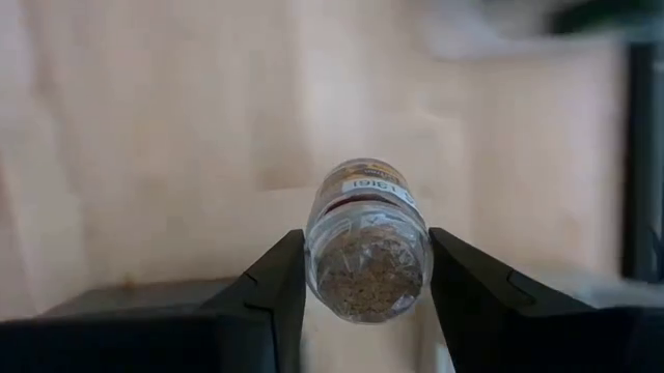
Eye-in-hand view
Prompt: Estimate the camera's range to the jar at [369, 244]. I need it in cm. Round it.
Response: The camera is 9 centimetres from the jar at [369, 244].

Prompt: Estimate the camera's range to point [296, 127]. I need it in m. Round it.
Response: Roughly 0.28 metres.

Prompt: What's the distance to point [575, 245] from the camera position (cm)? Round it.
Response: The camera is 33 centimetres from point [575, 245].

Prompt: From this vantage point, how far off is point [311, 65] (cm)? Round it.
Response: Roughly 28 centimetres.

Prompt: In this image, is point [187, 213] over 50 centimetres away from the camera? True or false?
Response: false

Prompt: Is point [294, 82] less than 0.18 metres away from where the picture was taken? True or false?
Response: false

